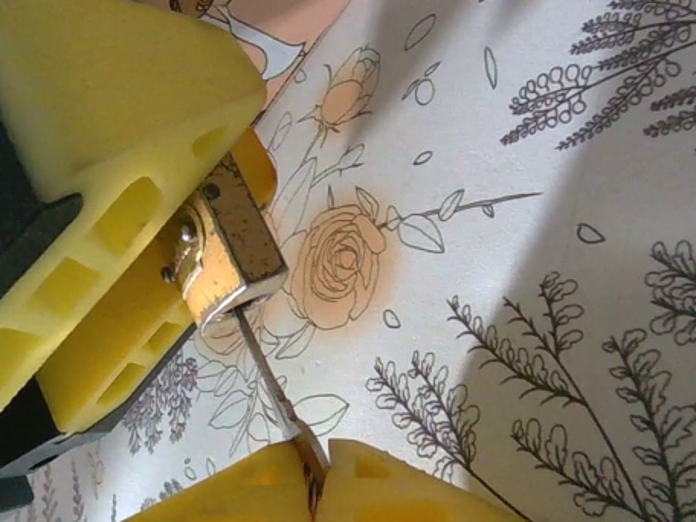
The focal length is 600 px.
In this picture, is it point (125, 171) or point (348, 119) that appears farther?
point (348, 119)

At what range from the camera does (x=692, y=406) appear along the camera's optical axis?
0.071 meters

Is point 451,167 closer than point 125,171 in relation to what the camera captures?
No

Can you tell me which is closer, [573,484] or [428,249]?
[573,484]

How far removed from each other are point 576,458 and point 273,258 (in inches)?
1.98

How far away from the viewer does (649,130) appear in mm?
81

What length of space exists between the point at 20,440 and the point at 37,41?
71 millimetres

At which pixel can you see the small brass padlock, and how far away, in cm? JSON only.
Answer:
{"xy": [225, 251], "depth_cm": 8.9}

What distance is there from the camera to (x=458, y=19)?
11.1cm

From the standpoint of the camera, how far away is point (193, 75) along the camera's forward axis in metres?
0.077

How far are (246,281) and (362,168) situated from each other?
4.5 cm

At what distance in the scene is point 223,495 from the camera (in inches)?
2.91

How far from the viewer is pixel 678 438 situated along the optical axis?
7.1 centimetres

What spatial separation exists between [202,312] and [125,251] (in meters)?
0.022

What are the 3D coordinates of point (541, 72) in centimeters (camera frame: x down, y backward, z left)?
(-3.0, -9.5, -3.0)

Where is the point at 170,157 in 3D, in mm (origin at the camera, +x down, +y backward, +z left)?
(-13, -73, 22)

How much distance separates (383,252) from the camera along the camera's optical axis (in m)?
0.114

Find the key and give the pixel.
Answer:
(267, 373)

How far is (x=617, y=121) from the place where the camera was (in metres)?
0.084
